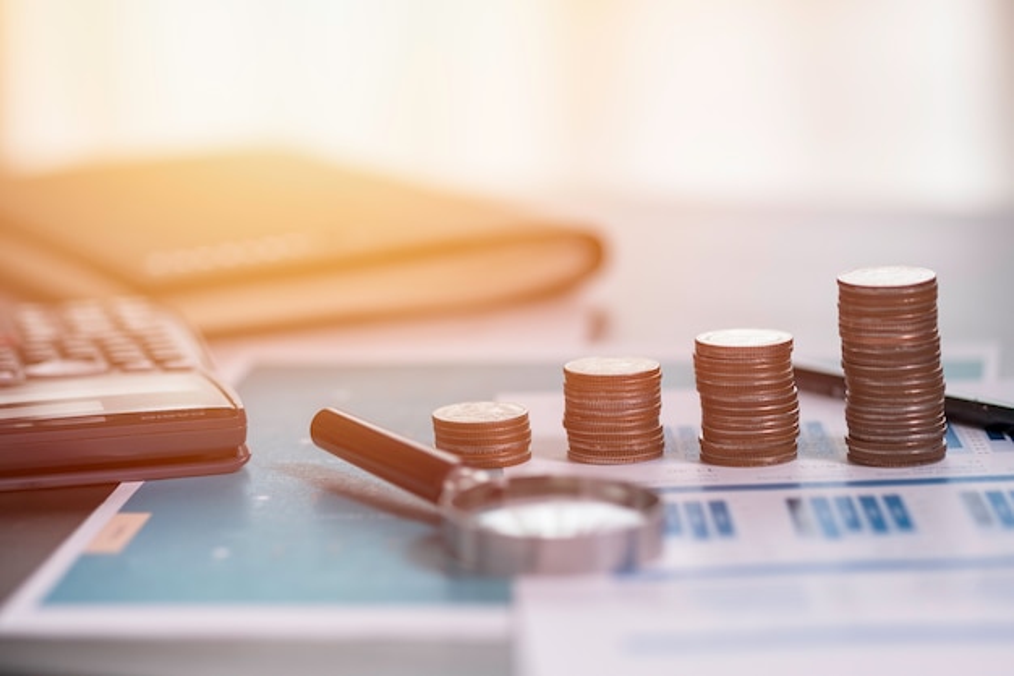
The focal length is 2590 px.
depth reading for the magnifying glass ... 20 in
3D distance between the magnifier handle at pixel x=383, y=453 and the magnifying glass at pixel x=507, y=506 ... 2 in
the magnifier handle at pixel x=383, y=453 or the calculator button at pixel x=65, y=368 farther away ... the calculator button
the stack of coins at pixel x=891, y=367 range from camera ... 22 in
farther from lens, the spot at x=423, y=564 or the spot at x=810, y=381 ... the spot at x=810, y=381
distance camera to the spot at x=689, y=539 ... 20 in
